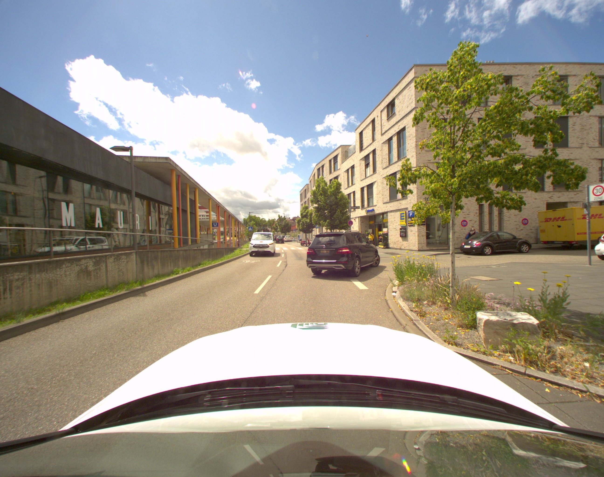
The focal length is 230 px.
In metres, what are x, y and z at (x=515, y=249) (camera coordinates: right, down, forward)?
(13.04, 0.77, 14.09)

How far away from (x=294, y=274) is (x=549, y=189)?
22.4m

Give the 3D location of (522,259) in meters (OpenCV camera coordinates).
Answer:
(11.07, 1.12, 11.57)

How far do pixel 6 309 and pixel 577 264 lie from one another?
16.8 metres

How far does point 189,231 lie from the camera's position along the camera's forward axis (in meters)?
20.1

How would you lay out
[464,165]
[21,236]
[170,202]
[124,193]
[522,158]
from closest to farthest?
1. [522,158]
2. [464,165]
3. [21,236]
4. [124,193]
5. [170,202]

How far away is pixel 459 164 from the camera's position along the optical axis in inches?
164

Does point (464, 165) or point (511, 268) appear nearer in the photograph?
point (464, 165)

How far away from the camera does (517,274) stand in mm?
7263

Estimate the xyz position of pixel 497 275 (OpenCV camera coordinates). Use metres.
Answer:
(6.19, 1.21, 7.30)

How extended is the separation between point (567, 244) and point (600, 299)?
14.9m

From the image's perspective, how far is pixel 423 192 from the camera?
4405mm

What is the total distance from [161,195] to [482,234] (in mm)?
22094

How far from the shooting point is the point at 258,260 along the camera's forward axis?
48.7ft

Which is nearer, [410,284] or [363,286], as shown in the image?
[410,284]

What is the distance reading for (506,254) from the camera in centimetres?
1346

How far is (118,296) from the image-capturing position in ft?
17.8

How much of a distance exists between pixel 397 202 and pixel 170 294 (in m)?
19.0

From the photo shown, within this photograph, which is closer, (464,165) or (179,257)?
(464,165)

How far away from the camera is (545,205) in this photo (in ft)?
65.2

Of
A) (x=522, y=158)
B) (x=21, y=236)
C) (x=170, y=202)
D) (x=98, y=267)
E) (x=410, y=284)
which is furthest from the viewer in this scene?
(x=170, y=202)

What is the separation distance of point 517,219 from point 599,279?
1534 cm

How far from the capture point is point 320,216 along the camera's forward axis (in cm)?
2067
